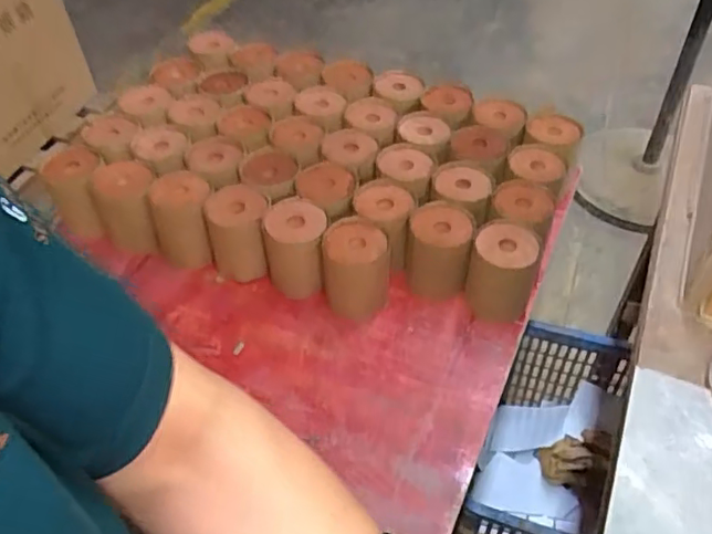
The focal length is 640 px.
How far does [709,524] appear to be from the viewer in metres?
0.412

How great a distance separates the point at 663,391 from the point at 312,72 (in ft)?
2.545

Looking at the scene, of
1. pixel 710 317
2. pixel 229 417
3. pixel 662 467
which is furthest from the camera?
pixel 710 317

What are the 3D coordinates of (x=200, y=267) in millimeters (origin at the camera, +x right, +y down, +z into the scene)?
(-221, 0, 921)

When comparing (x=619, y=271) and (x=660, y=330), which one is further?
(x=619, y=271)

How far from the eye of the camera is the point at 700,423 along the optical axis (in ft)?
1.524

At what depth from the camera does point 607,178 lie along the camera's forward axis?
1.650 metres

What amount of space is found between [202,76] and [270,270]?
0.392 m

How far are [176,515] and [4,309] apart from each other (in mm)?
137

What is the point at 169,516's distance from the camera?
0.997ft

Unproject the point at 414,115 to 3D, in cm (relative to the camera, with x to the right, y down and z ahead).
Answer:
(8.8, -23.0, 97.6)

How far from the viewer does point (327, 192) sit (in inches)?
33.94

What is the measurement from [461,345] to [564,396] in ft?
1.383

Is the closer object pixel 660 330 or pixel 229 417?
pixel 229 417

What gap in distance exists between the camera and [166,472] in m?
0.300

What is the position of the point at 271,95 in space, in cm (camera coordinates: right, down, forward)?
(-13.3, -27.0, 101.7)

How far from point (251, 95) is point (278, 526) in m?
0.832

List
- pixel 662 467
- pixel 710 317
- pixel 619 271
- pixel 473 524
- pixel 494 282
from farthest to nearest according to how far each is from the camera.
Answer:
pixel 619 271 → pixel 473 524 → pixel 494 282 → pixel 710 317 → pixel 662 467

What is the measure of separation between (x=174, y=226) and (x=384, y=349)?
1.114 feet

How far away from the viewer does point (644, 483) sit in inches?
17.08

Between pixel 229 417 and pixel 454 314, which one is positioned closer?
pixel 229 417

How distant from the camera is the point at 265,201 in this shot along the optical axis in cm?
85.0

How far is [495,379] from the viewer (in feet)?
2.542
